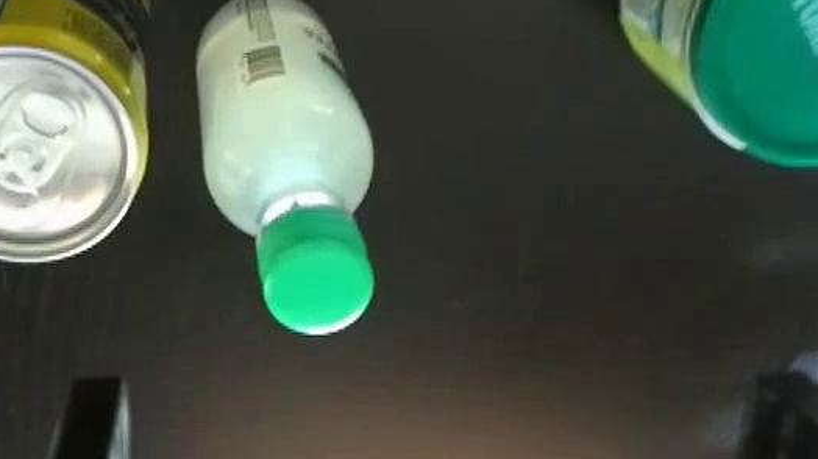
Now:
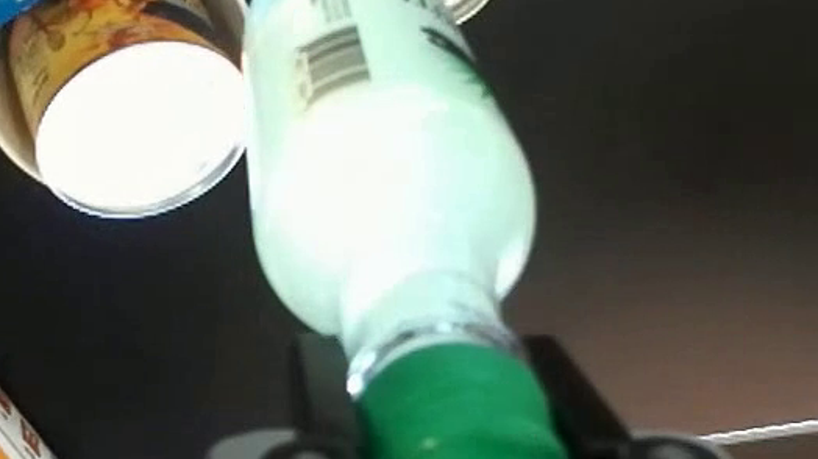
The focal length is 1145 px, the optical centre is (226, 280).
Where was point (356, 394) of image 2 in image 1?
moved
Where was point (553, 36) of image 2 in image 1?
hidden
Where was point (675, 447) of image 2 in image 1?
on the gripper
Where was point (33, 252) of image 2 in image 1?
out of view
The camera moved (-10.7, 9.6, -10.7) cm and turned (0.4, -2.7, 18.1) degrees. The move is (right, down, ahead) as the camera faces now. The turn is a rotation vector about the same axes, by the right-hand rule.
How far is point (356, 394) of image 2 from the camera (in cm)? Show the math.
Same point in image 1: it moved, so can't triangulate
Depth by eye ≈ 15.4 cm
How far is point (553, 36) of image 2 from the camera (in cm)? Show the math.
Same point in image 1: hidden, so can't triangulate
Depth by eye ≈ 54.9 cm
